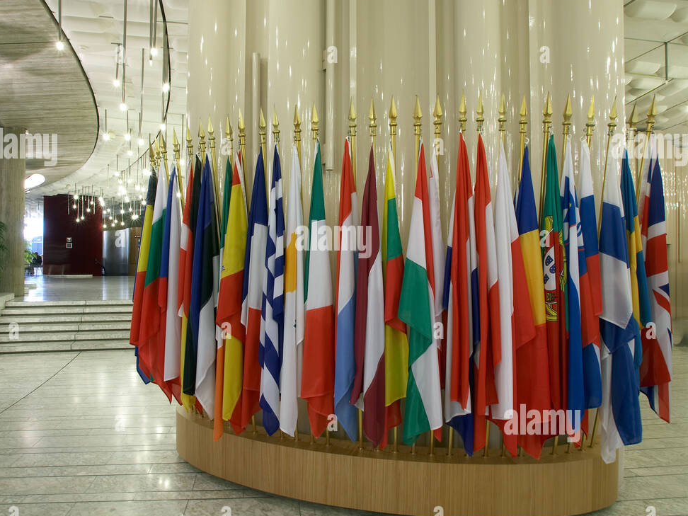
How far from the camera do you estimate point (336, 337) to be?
9.31ft

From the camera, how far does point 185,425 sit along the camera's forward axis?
362cm

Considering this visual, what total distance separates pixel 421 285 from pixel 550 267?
0.73m

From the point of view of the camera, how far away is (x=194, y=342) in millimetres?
3225

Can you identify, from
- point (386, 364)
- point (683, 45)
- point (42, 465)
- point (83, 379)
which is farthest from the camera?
point (683, 45)

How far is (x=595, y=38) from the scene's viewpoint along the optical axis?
3.06 meters

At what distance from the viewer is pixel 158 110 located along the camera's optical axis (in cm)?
1224

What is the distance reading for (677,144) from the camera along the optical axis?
1156 cm

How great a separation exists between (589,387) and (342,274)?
147cm

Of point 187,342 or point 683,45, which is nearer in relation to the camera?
point 187,342

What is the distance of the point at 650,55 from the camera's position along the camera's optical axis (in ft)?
27.2

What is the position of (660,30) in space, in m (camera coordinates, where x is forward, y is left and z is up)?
(7.44, -4.57, 3.28)

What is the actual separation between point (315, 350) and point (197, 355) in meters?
0.86

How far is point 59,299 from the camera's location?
10522 millimetres

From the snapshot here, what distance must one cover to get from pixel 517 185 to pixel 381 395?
149 centimetres

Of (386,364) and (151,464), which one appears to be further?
(151,464)

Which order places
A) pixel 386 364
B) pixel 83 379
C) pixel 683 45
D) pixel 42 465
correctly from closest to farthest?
pixel 386 364 < pixel 42 465 < pixel 83 379 < pixel 683 45

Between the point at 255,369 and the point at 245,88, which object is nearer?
the point at 255,369

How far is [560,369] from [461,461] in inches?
29.8

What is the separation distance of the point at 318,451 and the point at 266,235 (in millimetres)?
1351

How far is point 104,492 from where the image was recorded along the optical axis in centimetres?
311

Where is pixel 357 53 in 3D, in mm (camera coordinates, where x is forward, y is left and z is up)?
(3277, -83, 1317)

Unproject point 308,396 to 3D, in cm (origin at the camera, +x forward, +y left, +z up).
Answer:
(282, 20, -79)
